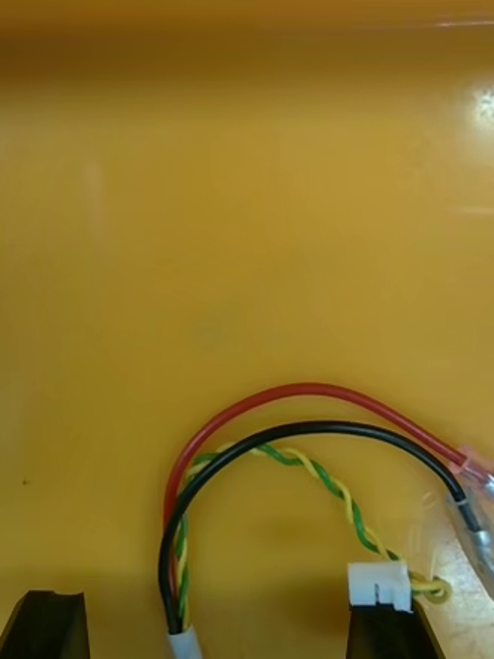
The depth of the spot at (433,463) is 98 millimeters.
The distance from the camera to the spot at (141,53) comes out to 82 millimeters.
The spot at (261,512) appears at a camera distance of 101 millimeters.
The range from the camera to the spot at (437,321) is 93 millimeters.
The spot at (318,229) sits 89 millimeters from the camera.
The distance separating the spot at (141,53) and the spot at (261,512) is roughly 75 millimeters.
distance from the spot at (433,463) to the spot at (183,474) is roughly 41 millimeters
